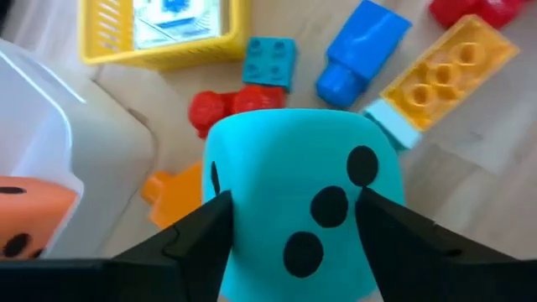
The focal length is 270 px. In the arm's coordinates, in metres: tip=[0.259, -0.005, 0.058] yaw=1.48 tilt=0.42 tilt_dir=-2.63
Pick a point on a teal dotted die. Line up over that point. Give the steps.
Teal dotted die: at (298, 193)
Where the gripper would land: (296, 200)
Offset right in the image ≈ 0.004 m
Offset up in the image ≈ 0.005 m
Image right, in the arm's axes = (cos(yaw), sin(yaw)) = (cos(1.48), sin(1.48)) = (0.091, 0.996)
Image up, in the arm's axes = (-sin(yaw), cos(yaw)) = (-0.996, 0.091)
Move = offset right × image right + offset up × image up = 0.004 × (0.091, 0.996) + 0.005 × (-0.996, 0.091) = (-0.005, 0.004) m
Goal = tip + move = (0.259, -0.005) + (-0.005, 0.004) = (0.254, -0.001) m
Distance to move = √((-0.005)² + 0.004²) = 0.006 m
Lined up before the move (within 0.02 m)? 0.006 < 0.02, so yes
